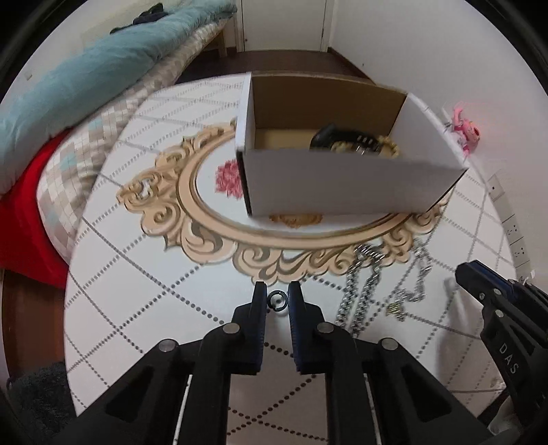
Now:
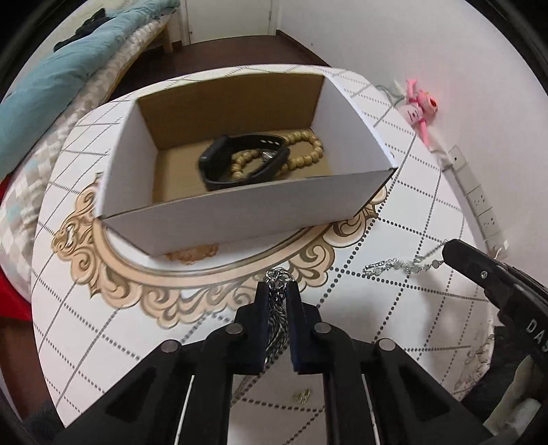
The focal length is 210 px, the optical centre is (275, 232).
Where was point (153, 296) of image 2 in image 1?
[250, 254]
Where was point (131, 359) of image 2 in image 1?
[208, 320]
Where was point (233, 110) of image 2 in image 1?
[333, 107]
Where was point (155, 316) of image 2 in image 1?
[249, 273]
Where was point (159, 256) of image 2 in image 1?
[261, 216]
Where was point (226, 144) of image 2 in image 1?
[333, 132]
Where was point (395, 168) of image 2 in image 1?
[463, 172]
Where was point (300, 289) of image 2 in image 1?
[389, 263]
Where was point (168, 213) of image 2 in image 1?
[313, 162]
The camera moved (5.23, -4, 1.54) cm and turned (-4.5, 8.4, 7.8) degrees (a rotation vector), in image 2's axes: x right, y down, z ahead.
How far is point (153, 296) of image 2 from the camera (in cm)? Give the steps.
Same point in image 1: (250, 254)
Lens distortion: too large to triangulate
Depth by eye ≈ 13.3 cm
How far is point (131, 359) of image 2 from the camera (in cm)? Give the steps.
Same point in image 1: (208, 320)
Lens distortion: too large to triangulate
Depth by eye ≈ 11.1 cm
